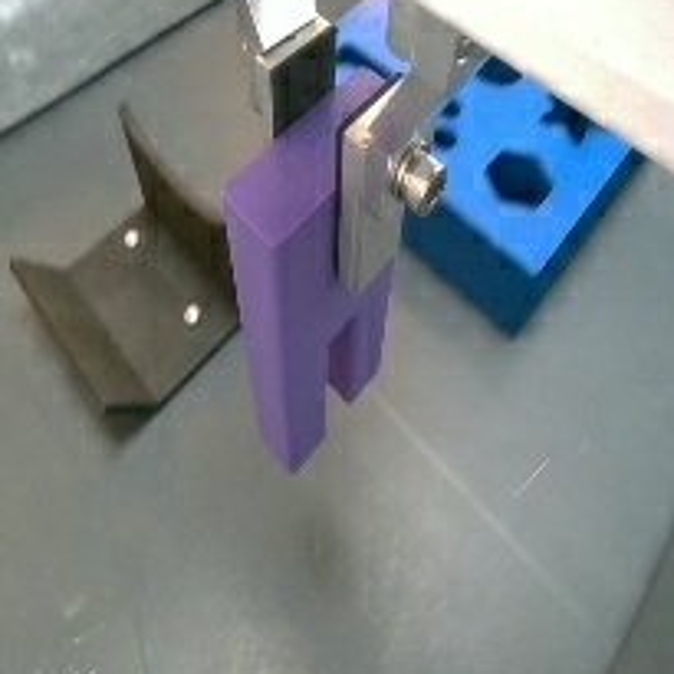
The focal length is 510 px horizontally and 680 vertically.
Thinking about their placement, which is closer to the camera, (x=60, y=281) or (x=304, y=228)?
(x=304, y=228)

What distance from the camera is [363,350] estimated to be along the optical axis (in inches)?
7.87

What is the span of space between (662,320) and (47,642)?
1.316 ft

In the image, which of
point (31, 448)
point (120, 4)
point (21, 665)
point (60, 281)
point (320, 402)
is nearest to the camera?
point (320, 402)

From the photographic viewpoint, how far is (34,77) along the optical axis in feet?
1.450

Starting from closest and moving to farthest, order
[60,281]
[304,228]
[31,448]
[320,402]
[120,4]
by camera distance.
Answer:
1. [304,228]
2. [320,402]
3. [31,448]
4. [60,281]
5. [120,4]

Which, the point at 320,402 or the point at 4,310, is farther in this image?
the point at 4,310

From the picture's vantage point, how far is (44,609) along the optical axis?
0.265m

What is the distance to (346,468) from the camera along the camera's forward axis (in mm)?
304

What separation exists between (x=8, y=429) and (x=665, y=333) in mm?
429

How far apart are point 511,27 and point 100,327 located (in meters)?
0.322

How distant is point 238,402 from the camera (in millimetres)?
322

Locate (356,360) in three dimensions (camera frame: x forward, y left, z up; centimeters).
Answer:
(20.0, -0.7, -0.7)

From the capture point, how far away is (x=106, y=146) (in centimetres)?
43.0

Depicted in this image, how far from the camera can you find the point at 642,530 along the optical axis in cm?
29.1

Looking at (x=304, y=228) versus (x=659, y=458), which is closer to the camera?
(x=304, y=228)

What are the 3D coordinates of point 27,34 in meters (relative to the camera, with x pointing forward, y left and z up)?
(0.439, 0.279, 0.205)

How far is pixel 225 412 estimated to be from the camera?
1.048 feet

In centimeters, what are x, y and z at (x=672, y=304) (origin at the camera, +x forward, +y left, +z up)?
(36.0, -22.8, 1.7)

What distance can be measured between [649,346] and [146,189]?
1.165 ft

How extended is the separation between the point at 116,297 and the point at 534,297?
0.920 feet

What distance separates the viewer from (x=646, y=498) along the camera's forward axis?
300 millimetres

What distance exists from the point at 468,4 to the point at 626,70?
0.072 ft
